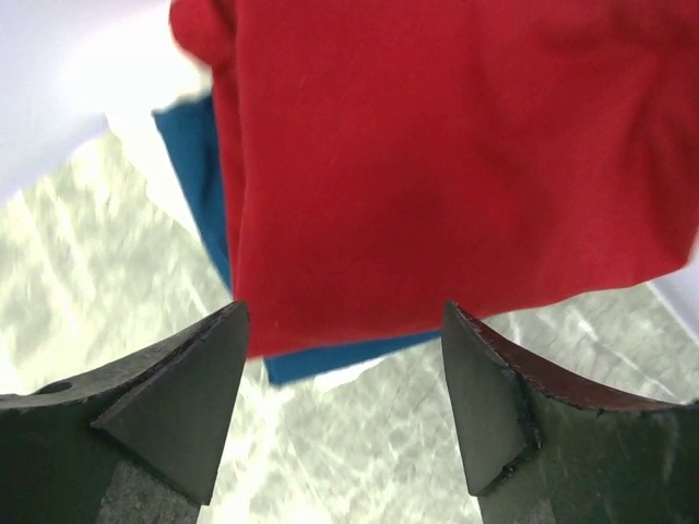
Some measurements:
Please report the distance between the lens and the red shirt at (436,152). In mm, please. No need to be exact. 204 mm
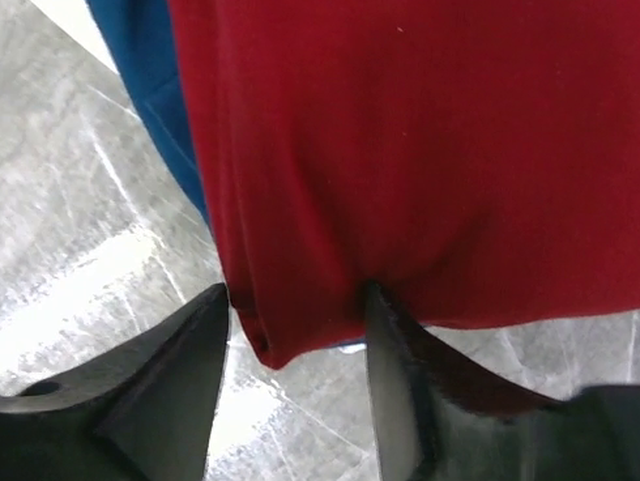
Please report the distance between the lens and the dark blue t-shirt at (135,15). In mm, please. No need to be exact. 137 mm
